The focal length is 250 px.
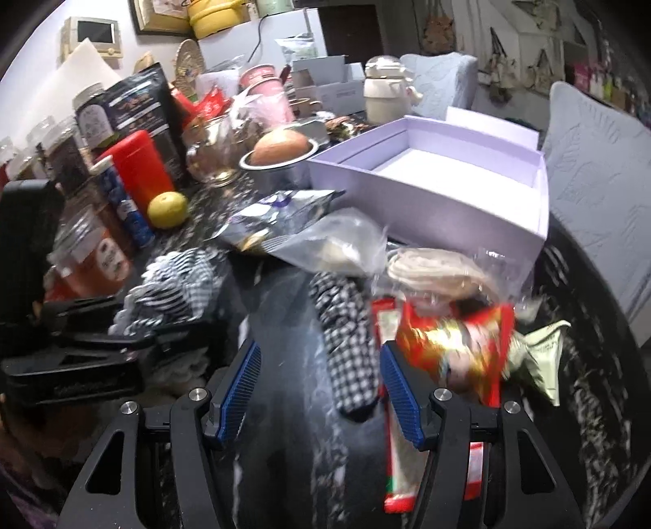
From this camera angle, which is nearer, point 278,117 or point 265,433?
point 265,433

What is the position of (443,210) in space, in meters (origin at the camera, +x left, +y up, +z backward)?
(-0.090, 0.049, -0.164)

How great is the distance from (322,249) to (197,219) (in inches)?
9.11

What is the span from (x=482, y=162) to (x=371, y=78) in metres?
0.277

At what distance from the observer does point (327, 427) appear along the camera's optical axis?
0.125 m

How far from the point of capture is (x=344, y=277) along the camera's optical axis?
0.585ft

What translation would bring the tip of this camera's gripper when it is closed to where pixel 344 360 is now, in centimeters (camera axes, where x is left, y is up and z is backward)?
(-1.3, -1.3, -1.6)

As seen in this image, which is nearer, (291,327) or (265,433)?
(265,433)

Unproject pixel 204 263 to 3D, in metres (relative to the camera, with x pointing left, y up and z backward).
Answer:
(0.086, 0.010, -0.172)

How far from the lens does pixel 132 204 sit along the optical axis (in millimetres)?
266

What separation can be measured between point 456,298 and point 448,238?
57 millimetres

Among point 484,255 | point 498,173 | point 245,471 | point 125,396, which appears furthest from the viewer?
point 498,173

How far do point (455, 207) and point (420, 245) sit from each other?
5.3cm

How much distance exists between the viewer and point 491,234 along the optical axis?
14.4 centimetres

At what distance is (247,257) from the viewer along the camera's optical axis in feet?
0.778

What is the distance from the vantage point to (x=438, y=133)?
0.302 m

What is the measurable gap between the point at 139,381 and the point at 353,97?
0.756 metres

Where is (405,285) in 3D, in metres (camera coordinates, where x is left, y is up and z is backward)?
(-0.053, -0.005, -0.152)

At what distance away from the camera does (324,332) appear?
16.7 cm

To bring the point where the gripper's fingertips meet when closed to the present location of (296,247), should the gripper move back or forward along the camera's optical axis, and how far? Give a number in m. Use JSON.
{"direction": "forward", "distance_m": 0.060}

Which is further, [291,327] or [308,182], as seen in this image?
[308,182]

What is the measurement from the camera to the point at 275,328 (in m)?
0.178

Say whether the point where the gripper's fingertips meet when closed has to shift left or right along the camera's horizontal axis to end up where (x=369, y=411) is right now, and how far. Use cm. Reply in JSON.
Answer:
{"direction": "right", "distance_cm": 2.7}

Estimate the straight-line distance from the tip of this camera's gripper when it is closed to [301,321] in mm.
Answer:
51

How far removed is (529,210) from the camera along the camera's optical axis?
0.211 meters

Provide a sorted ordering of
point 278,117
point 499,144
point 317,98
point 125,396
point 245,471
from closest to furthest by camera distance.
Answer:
point 125,396 → point 245,471 → point 499,144 → point 278,117 → point 317,98

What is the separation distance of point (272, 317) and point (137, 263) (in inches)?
9.41
